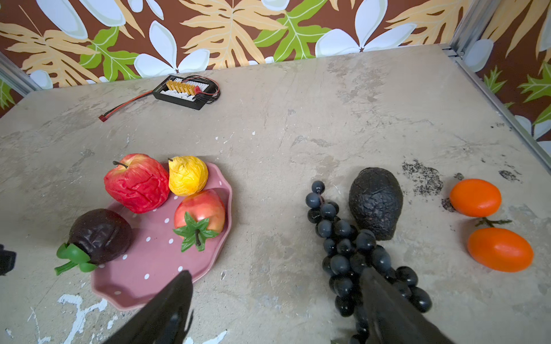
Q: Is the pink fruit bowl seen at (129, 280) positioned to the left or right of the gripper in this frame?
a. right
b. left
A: b
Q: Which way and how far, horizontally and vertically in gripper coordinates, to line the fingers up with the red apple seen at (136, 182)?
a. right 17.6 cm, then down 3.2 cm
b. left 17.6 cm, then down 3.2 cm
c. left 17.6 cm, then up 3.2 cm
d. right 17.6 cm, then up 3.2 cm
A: b
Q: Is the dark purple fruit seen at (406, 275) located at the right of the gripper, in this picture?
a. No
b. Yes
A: b
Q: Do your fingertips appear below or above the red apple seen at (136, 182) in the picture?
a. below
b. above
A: a
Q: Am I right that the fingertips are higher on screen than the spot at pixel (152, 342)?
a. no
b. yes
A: b
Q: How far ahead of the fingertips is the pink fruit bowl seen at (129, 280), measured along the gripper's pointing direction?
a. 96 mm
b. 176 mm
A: a
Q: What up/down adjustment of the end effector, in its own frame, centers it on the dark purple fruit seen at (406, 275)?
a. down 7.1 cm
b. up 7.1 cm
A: a
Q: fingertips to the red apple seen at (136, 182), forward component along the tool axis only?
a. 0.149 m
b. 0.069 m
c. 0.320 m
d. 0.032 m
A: a
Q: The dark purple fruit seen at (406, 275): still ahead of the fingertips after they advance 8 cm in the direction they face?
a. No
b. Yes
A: a
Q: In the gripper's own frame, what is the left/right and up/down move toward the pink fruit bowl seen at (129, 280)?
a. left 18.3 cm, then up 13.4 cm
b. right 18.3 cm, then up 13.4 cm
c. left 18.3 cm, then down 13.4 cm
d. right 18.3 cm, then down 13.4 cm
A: c
